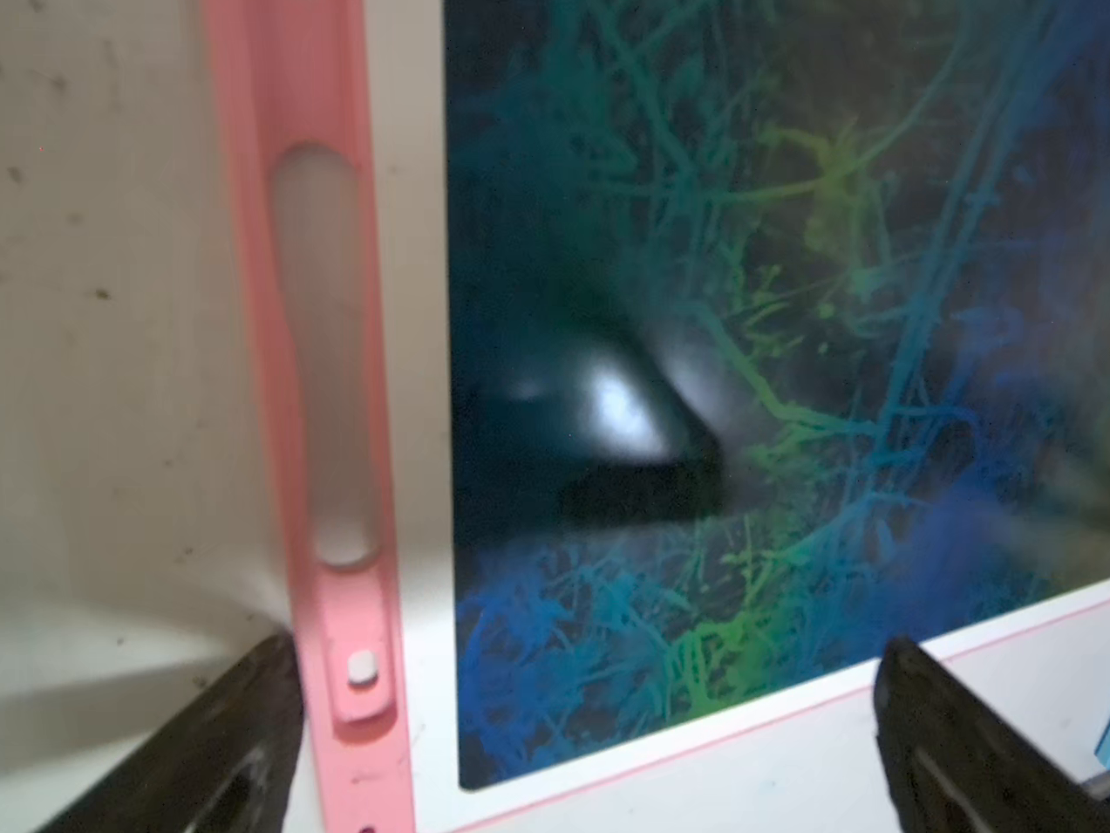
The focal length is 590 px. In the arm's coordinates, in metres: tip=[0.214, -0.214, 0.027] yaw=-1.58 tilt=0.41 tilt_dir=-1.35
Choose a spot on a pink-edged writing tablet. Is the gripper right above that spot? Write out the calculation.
Pink-edged writing tablet: at (841, 225)
Where the gripper would land: (556, 596)
Gap right in the picture ≈ 0.052 m
Gap up in the picture ≈ 0.061 m
Picture right, in the arm's axes = (cos(yaw), sin(yaw)) = (cos(-1.58), sin(-1.58)) = (-0.009, -1.000)
Picture up, in the arm's axes = (-sin(yaw), cos(yaw)) = (1.000, -0.009)
Move = gap right × picture right + gap up × picture up = 0.052 × (-0.009, -1.000) + 0.061 × (1.000, -0.009) = (0.061, -0.053) m
New position = tip + move = (0.214, -0.214) + (0.061, -0.053) = (0.275, -0.267) m
Distance to move = √(0.061² + (-0.053)²) = 0.081 m
Lined up (within 0.02 m)? 0.081 ≥ 0.02, so no
